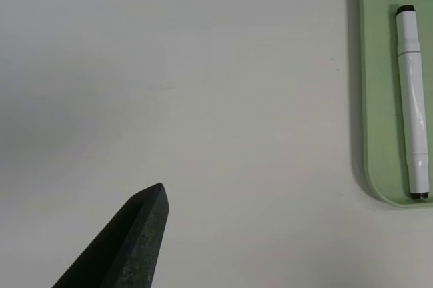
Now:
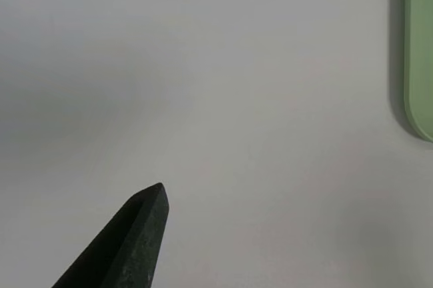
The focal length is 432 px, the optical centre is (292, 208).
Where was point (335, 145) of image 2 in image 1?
[305, 208]
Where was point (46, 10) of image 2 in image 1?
[55, 101]
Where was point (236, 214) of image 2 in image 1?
[218, 271]
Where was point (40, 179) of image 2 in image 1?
[45, 244]
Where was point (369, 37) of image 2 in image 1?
[332, 115]
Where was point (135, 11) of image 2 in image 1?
[131, 100]
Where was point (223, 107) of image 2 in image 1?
[206, 178]
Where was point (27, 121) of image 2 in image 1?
[36, 194]
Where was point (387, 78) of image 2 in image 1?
[349, 149]
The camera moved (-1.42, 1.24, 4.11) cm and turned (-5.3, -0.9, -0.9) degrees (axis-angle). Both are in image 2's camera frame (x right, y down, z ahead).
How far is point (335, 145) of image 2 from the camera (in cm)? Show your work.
Match in image 1: (305, 208)
Lens distortion: small
Corrected for the turn = (305, 208) rotated by (5.3, 0.9, 0.9) degrees = (312, 168)
Shift in x = 312 - 335 = -23 px
Pixels from centre = 312 - 292 = 20 px
Depth = (focal length · move right - pixels from centre · move ahead) / shift = (432 · (-1.42) - 20 · 4.11) / (-23) = (-613.44 - 82.2) / (-23) = -695.64 / (-23) = 30.2 cm
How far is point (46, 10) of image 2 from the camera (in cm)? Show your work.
Match in image 1: (55, 101)
Lens distortion: small
Corrected for the turn = (55, 101) rotated by (5.3, 0.9, 0.9) degrees = (59, 55)
Shift in y = 55 - 10 = 45 px
Pixels from centre = 55 - 208 = -153 px
Depth = (focal length · move down - pixels from centre · move ahead) / shift = (432 · 1.24 - (-153) · 4.11) / 45 = (535.68 - (-628.83)) / 45 = 1164.51 / 45 = 25.9 cm
